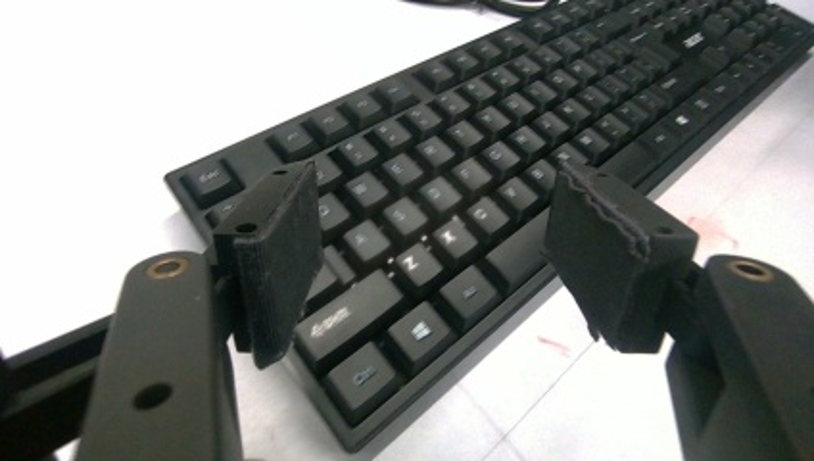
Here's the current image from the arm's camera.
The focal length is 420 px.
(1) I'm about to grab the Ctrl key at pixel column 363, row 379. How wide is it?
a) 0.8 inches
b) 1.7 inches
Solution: a
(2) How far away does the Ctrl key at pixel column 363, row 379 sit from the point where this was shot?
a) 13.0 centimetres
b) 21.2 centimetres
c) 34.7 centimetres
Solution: a
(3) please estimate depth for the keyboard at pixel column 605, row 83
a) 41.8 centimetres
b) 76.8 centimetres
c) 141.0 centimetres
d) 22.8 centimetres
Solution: d
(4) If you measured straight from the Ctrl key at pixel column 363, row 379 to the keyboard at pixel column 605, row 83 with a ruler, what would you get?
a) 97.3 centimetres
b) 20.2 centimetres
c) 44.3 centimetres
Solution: b
